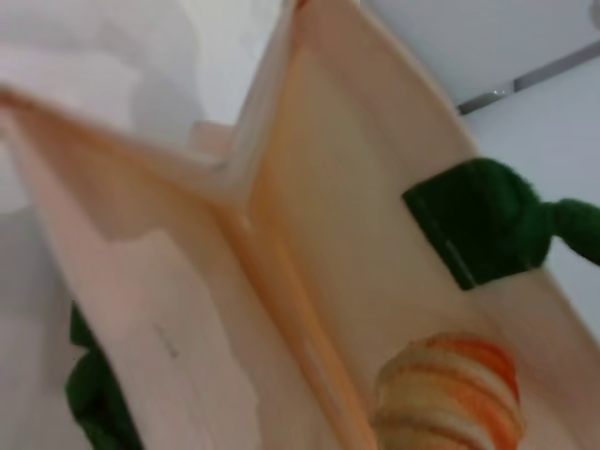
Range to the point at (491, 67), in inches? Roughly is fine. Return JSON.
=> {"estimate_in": 27}
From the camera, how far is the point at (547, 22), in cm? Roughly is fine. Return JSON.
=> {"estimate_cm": 61}
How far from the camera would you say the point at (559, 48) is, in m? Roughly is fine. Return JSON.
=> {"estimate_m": 0.64}
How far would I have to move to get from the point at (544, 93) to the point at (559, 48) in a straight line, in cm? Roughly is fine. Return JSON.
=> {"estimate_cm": 6}
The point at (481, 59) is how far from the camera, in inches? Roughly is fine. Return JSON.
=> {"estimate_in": 27}
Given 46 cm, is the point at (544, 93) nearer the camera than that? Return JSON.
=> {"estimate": false}
